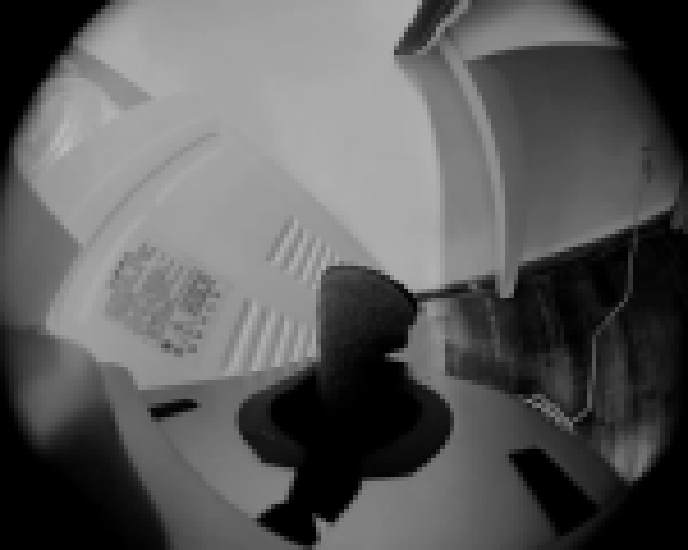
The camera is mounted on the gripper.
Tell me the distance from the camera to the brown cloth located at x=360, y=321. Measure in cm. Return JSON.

{"estimate_cm": 8.1}

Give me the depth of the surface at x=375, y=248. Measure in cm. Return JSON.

{"estimate_cm": 48.4}

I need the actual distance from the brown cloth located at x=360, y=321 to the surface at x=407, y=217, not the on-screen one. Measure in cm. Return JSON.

{"estimate_cm": 36.3}

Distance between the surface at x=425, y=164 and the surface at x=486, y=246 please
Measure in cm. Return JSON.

{"estimate_cm": 30.2}

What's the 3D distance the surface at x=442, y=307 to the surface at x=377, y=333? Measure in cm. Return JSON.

{"estimate_cm": 65.7}

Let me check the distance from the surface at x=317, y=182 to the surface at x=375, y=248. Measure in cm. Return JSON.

{"estimate_cm": 25.0}

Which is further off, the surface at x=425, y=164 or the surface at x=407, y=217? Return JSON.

{"estimate": "surface at x=407, y=217"}

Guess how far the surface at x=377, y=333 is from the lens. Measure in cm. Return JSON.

{"estimate_cm": 8.1}

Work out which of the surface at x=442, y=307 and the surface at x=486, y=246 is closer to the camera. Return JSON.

{"estimate": "surface at x=486, y=246"}

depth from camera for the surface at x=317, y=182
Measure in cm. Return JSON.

{"estimate_cm": 33.2}

